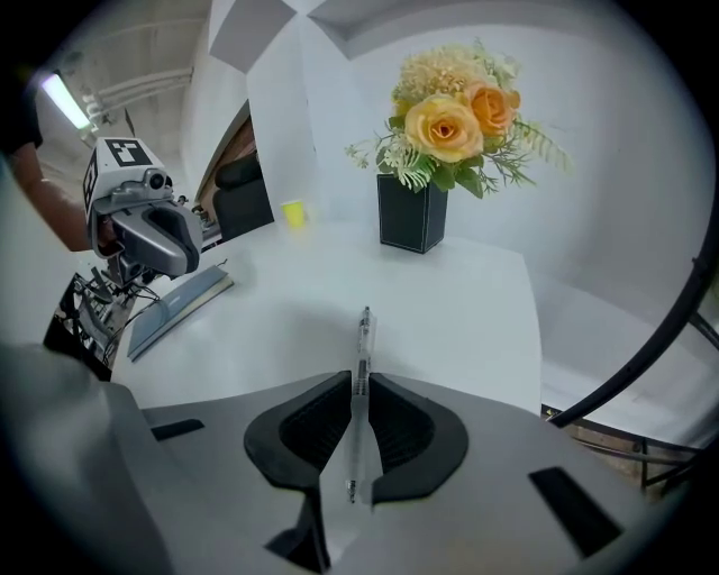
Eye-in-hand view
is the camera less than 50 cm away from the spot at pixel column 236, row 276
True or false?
True

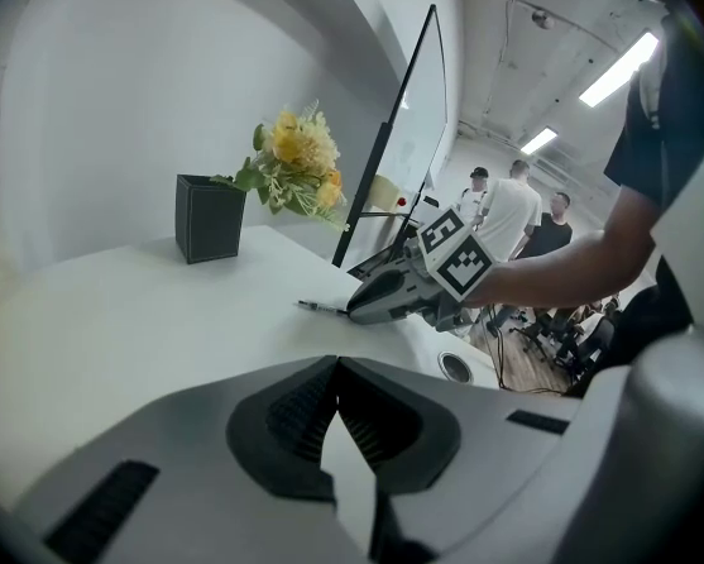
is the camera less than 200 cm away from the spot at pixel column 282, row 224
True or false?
True

